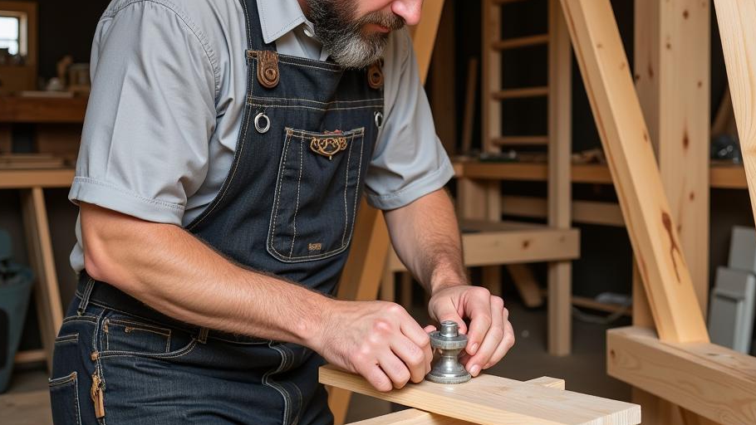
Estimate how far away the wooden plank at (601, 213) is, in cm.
537.9
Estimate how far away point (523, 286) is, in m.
6.48
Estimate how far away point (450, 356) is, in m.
1.45
